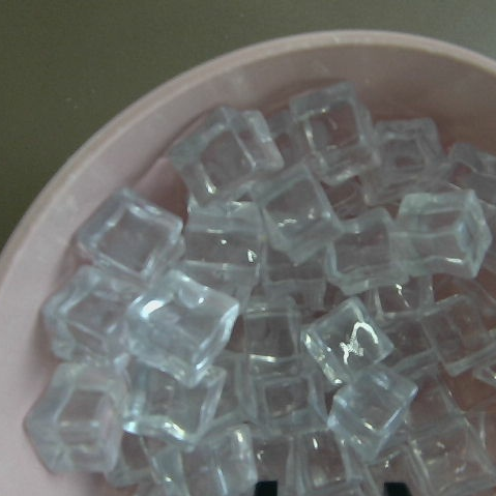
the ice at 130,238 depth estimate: 13.7 cm
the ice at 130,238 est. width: 2.6 cm
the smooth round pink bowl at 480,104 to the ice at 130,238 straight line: 11.3 cm
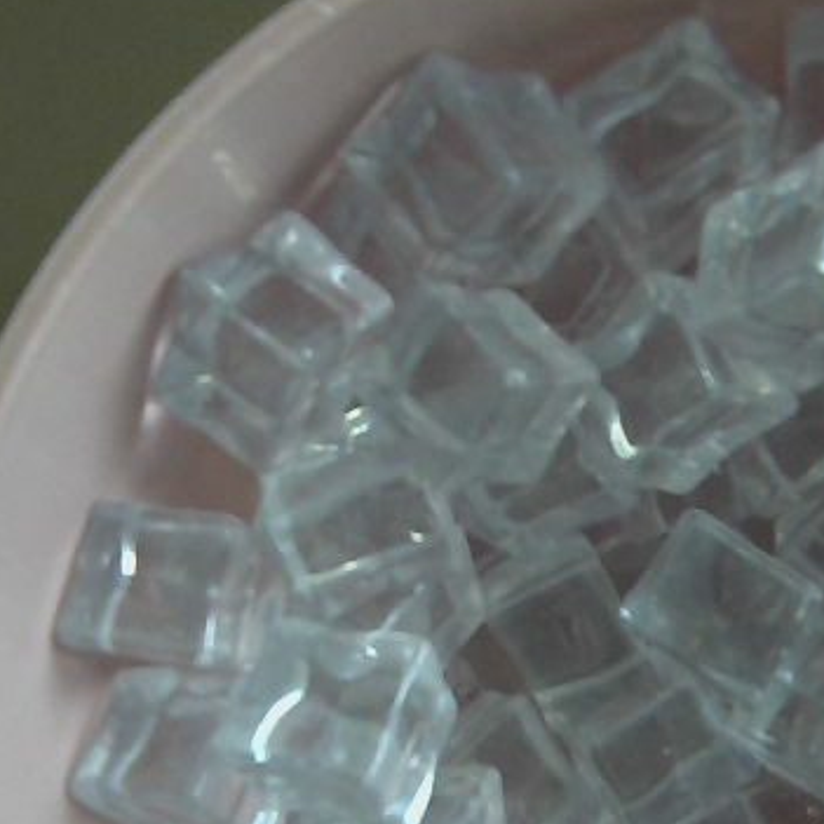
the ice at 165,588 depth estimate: 14.1 cm
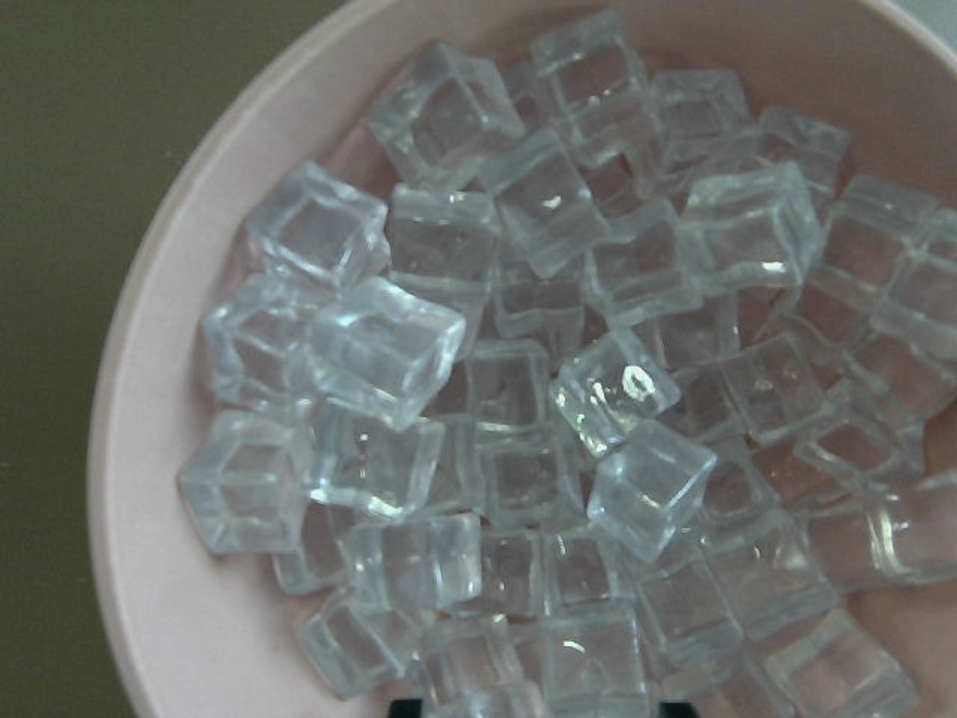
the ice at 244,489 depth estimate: 14.3 cm
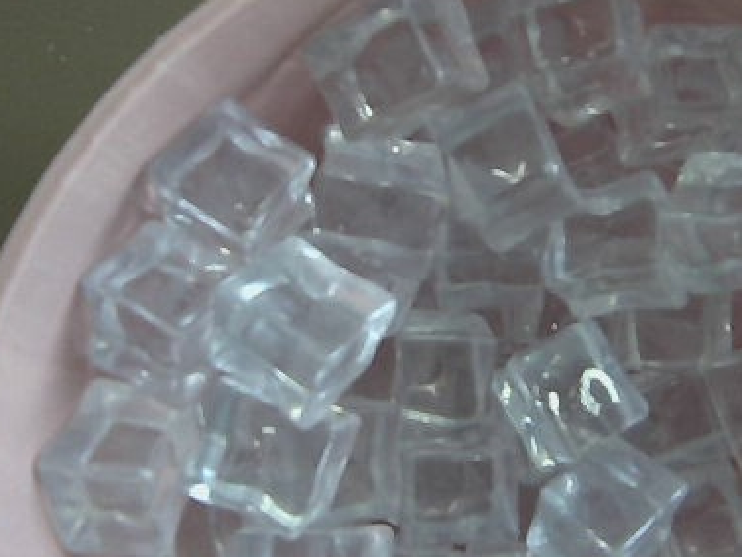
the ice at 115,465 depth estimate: 15.8 cm
